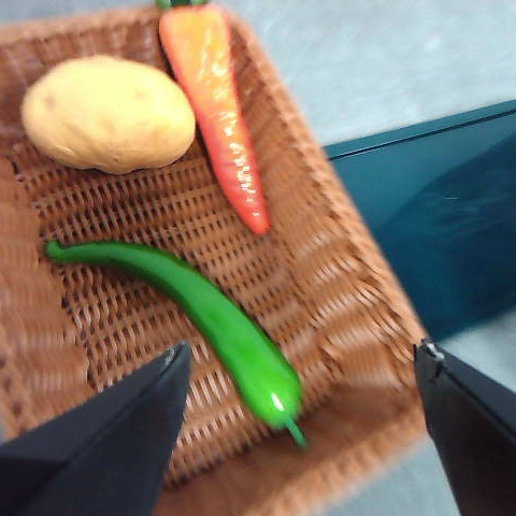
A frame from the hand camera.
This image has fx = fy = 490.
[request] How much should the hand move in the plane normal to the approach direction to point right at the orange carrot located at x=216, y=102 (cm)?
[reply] left by 5.4cm, up by 5.6cm
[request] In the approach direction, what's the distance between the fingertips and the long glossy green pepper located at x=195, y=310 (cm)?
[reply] 12.5cm
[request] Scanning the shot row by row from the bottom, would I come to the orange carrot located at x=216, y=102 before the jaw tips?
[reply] no
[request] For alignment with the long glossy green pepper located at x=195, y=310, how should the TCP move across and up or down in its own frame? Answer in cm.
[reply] left by 6.0cm, down by 4.8cm
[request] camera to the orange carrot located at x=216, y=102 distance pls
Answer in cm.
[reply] 30.2cm
